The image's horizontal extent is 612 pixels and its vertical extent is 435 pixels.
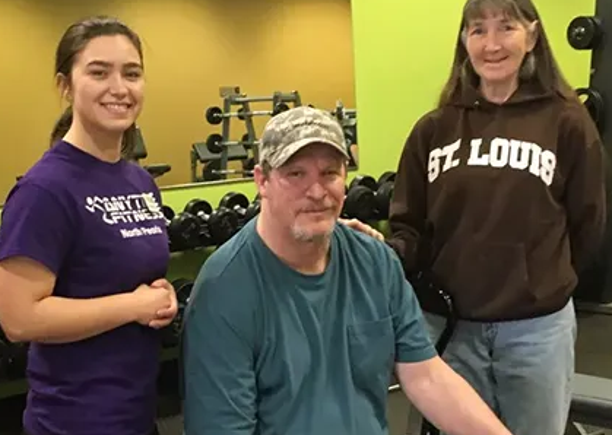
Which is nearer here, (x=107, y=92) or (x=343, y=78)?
(x=107, y=92)

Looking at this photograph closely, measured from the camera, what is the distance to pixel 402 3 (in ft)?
16.1

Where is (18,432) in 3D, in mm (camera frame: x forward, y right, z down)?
(3500, -1076, 805)

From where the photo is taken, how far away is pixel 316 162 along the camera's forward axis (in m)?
1.52

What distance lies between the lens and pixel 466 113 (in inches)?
76.8

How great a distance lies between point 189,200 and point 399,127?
1330 mm

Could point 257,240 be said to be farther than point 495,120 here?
No

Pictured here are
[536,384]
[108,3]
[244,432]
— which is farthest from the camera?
[108,3]

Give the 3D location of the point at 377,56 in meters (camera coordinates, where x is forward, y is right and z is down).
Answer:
(4.81, 0.36, -0.82)

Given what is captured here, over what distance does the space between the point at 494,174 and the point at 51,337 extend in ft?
3.03

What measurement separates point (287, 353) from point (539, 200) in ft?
2.10

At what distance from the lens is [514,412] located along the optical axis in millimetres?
1865

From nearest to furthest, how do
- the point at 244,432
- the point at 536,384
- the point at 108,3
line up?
the point at 244,432 → the point at 536,384 → the point at 108,3

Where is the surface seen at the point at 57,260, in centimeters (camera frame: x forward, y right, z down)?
(140, -37, 6)

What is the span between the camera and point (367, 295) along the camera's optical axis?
1622 mm

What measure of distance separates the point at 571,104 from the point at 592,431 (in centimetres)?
149

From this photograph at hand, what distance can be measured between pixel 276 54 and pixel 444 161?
9.34ft

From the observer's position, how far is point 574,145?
187 centimetres

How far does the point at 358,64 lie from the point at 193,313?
3.37 m

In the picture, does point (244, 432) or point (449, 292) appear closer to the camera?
point (244, 432)

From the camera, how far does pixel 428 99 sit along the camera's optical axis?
508cm

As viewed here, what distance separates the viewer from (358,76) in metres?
4.74

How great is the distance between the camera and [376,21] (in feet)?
15.7
